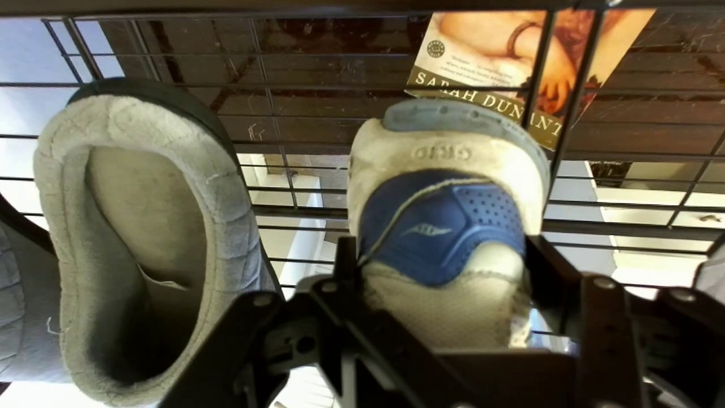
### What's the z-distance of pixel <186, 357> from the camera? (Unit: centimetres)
Around 20.4 cm

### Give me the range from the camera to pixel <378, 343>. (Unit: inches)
Around 3.5 in

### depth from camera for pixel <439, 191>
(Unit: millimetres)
Around 141 mm

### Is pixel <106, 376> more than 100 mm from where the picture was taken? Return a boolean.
True

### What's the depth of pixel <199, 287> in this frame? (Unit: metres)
Around 0.238 m

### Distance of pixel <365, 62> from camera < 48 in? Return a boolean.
True

